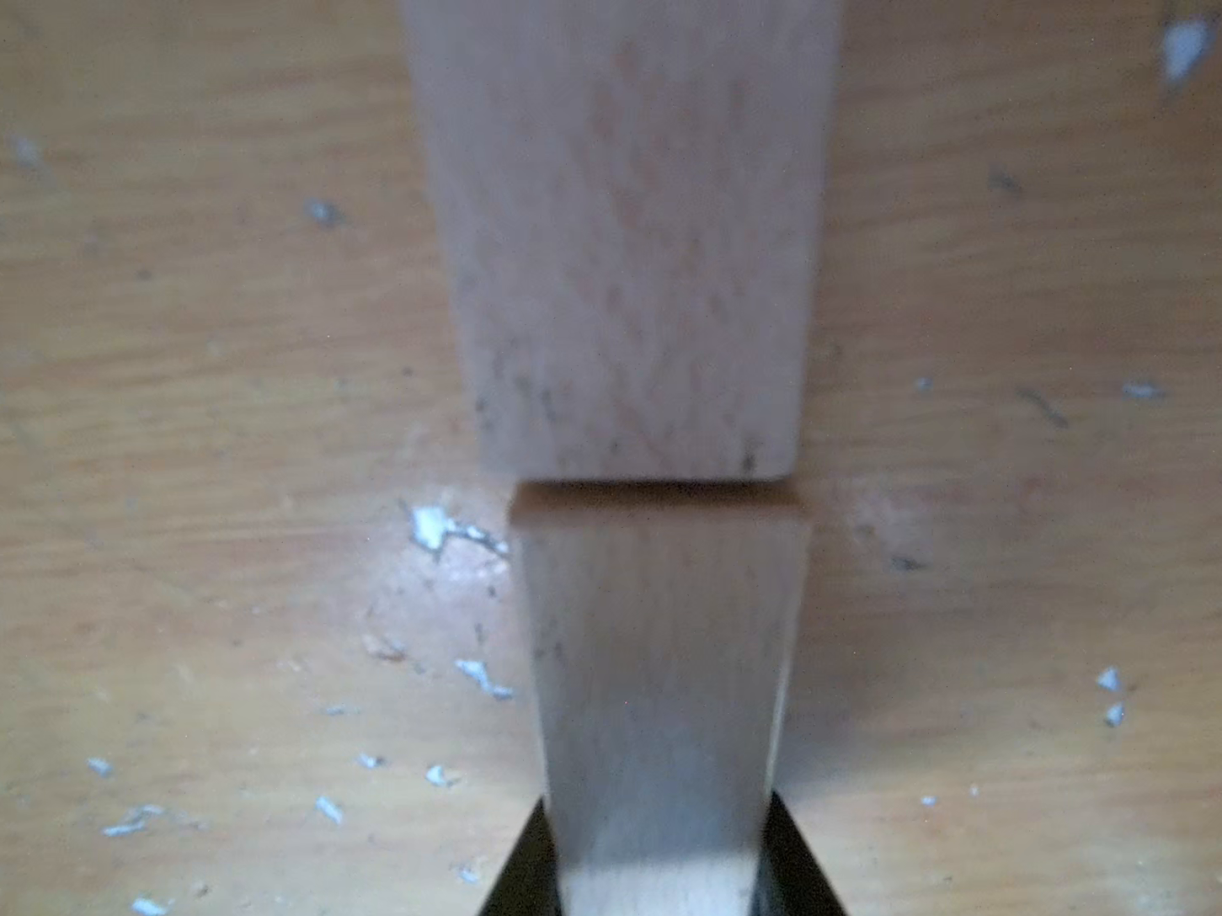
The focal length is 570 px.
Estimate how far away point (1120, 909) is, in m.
0.108
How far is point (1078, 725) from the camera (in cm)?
8.6
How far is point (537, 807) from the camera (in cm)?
8.9
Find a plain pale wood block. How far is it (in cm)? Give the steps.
Pixel: (633, 700)
Opposite edges: (541, 737), (777, 737)
Size in the image = 777 - 541 = 236 px
Physical size: about 3.0 cm
Distance from the camera = focal length * physical size / size in the image = 570 * 3.0 / 236 = 7.2 cm
